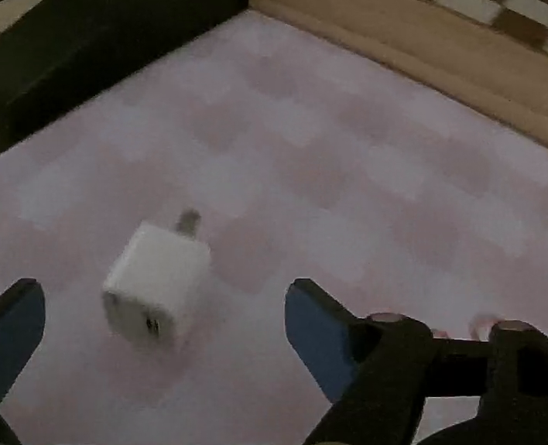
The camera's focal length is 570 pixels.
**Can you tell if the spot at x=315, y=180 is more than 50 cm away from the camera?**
no

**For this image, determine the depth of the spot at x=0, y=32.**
about 27.5 cm

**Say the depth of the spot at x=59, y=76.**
about 25.9 cm

